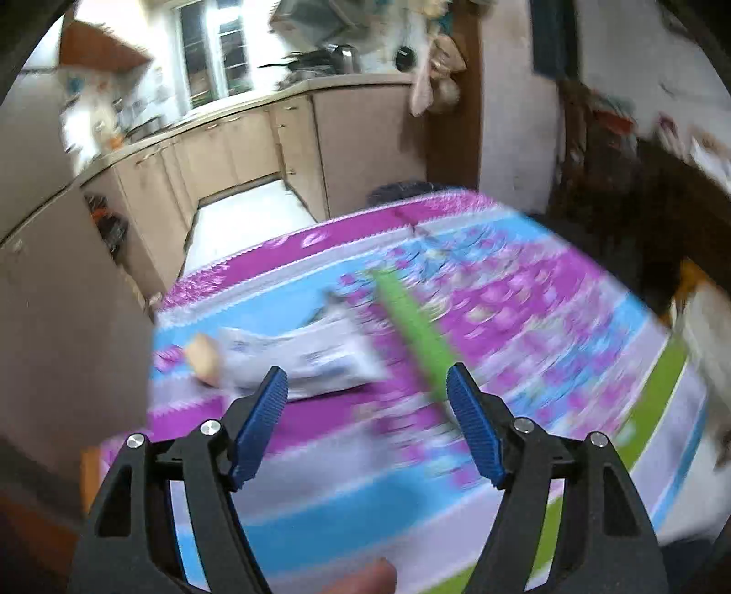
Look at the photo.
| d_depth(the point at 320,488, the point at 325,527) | 22 mm |
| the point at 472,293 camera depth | 292 mm |
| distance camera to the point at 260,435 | 79 mm |
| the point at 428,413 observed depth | 200 mm |
